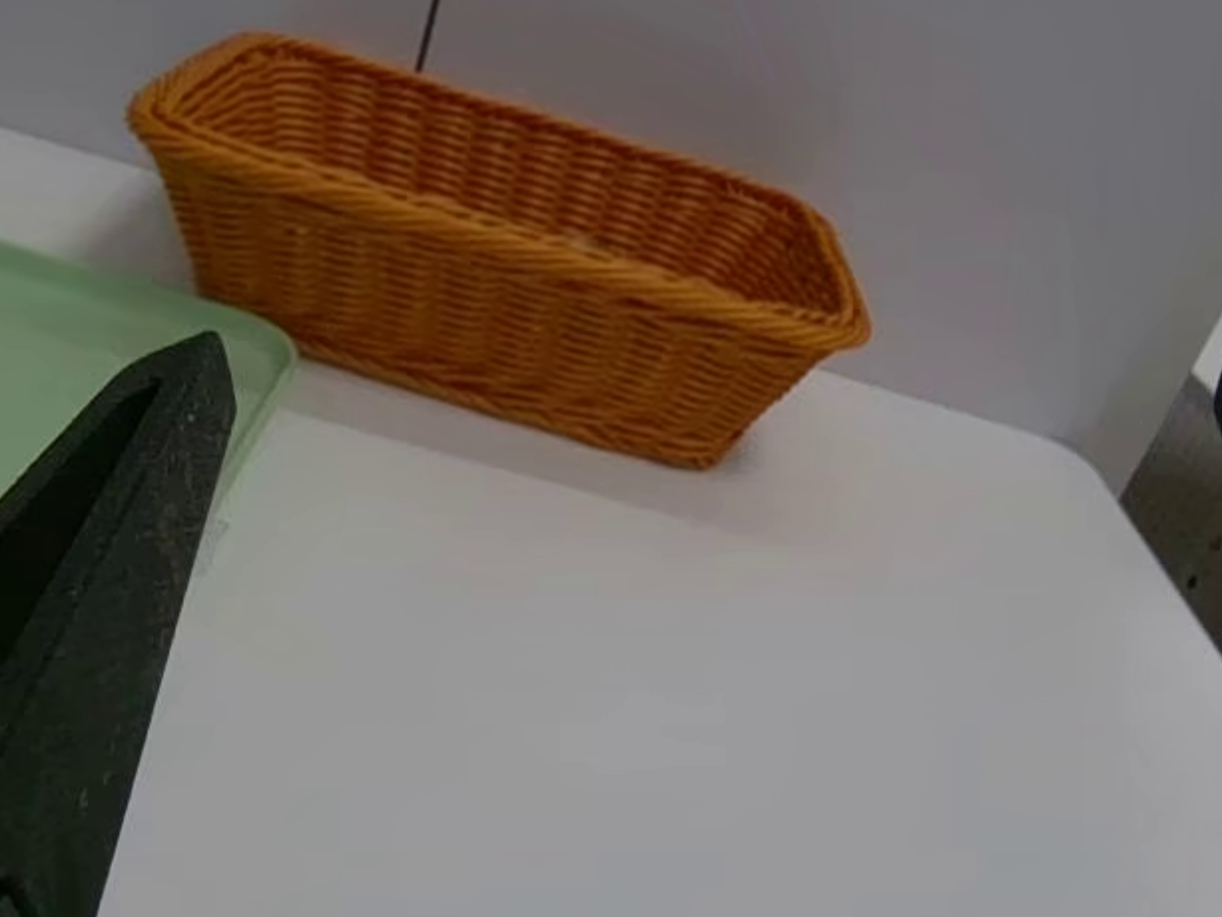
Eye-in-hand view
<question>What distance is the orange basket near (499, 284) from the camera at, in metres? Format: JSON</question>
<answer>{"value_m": 0.48}</answer>
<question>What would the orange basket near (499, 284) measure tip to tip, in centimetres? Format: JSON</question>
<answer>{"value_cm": 26}</answer>
